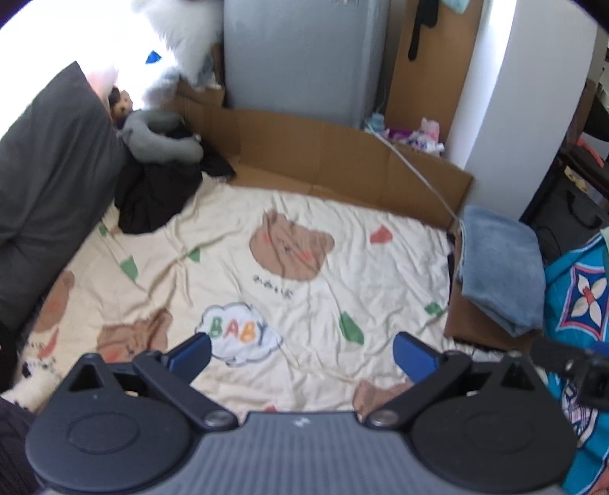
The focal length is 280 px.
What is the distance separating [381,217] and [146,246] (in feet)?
2.089

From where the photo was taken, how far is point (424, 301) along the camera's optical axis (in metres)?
0.606

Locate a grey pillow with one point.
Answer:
[45, 182]

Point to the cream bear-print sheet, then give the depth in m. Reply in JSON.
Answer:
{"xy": [266, 274], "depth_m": 0.631}

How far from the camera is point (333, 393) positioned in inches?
18.69

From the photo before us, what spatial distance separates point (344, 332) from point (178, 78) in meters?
0.888

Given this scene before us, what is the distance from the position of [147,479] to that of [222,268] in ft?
2.029

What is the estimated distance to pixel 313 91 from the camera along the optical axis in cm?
69.4

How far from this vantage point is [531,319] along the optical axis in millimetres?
452

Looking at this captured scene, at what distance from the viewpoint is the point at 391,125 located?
0.913 metres

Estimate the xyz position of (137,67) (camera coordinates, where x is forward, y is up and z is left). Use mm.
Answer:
(681, 722, 596)

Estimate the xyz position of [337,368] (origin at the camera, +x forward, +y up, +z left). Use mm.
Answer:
(507, -185, -62)

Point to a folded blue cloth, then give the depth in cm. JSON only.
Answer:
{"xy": [499, 266], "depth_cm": 50.8}

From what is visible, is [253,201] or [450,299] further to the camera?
[253,201]

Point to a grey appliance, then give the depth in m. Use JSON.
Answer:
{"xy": [297, 57], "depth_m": 0.624}

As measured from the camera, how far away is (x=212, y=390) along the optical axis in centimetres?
45.9

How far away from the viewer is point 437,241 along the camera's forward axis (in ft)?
2.352

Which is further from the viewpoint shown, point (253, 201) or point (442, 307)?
point (253, 201)

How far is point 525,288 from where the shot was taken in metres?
0.490

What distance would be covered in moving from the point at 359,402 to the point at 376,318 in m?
0.184

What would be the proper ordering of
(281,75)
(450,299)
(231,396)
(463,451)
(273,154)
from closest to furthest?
1. (463,451)
2. (231,396)
3. (450,299)
4. (281,75)
5. (273,154)
